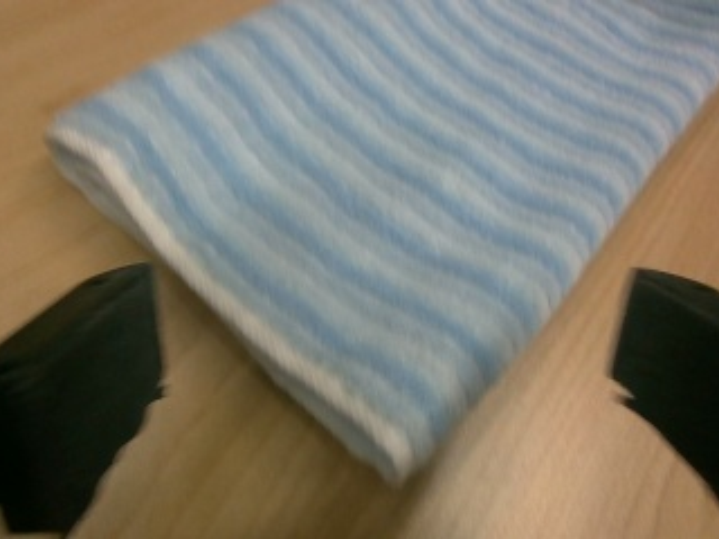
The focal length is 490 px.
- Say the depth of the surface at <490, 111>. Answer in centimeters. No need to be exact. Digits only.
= 17
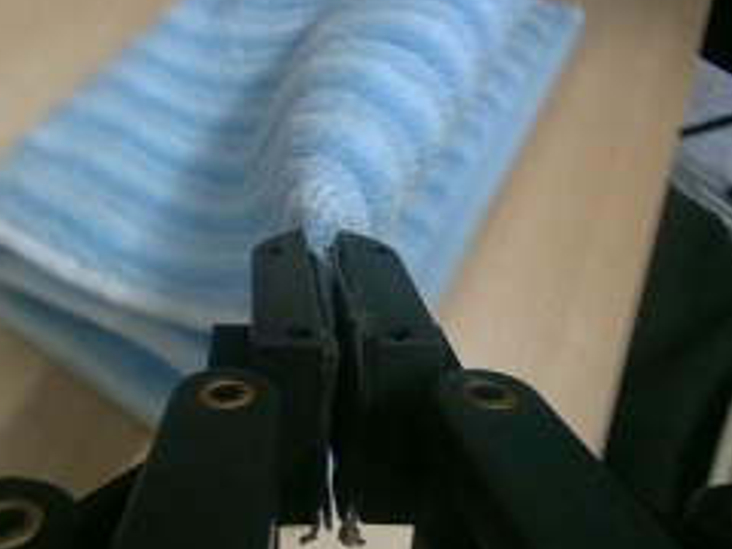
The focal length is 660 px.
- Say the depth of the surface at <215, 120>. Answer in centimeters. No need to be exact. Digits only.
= 22
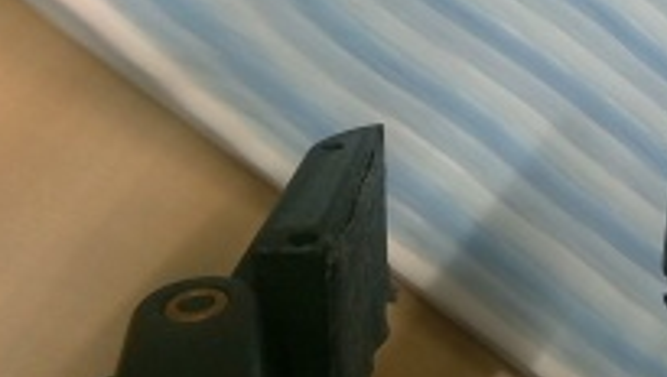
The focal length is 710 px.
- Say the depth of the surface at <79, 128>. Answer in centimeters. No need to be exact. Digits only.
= 15
